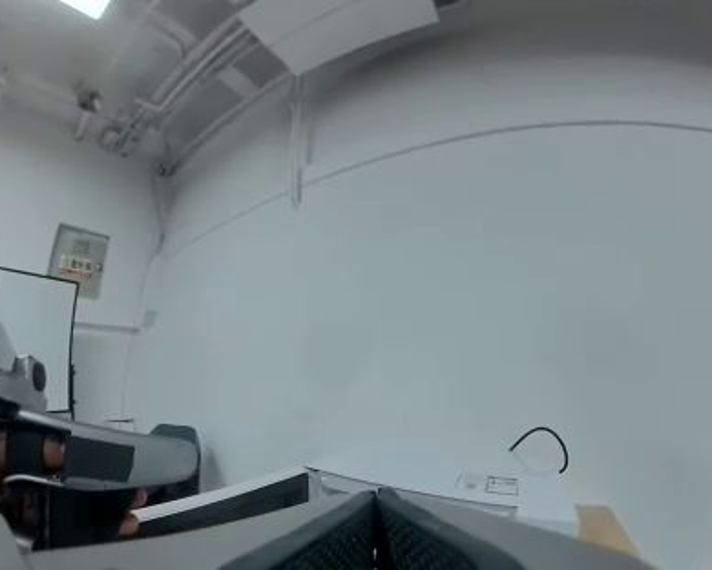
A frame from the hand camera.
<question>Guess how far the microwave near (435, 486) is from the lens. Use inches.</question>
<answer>Close to 11.9 in.</answer>
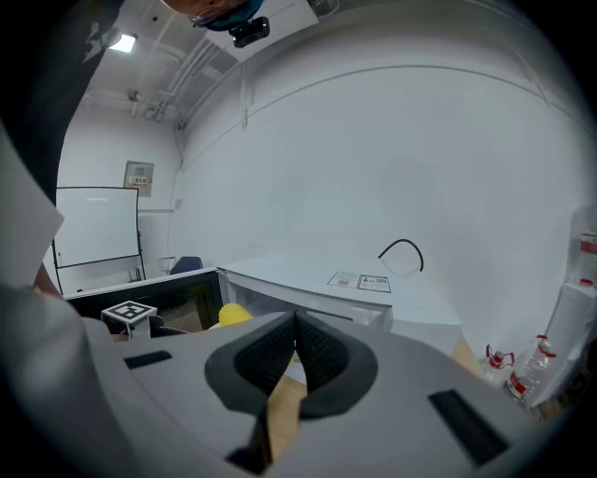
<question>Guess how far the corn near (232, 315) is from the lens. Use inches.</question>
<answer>Close to 8.1 in.</answer>
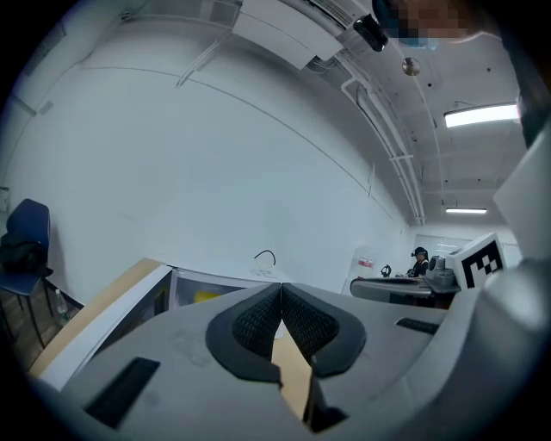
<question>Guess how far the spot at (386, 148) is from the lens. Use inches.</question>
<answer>Close to 53.4 in.</answer>
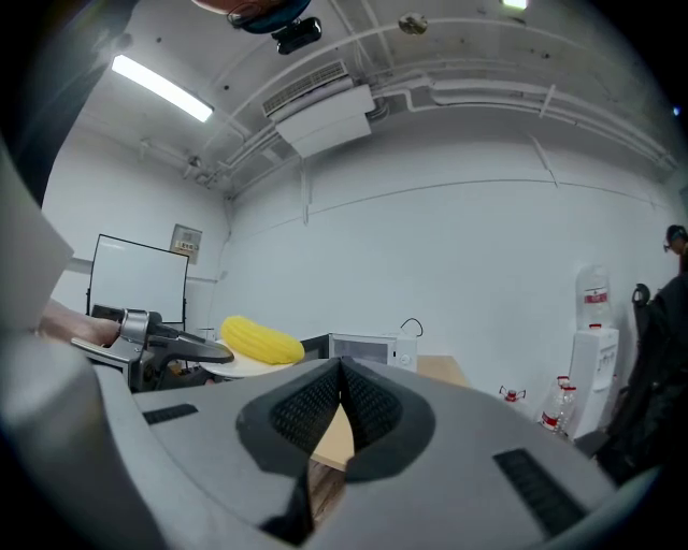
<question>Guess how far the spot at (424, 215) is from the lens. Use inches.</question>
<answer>Close to 45.5 in.</answer>
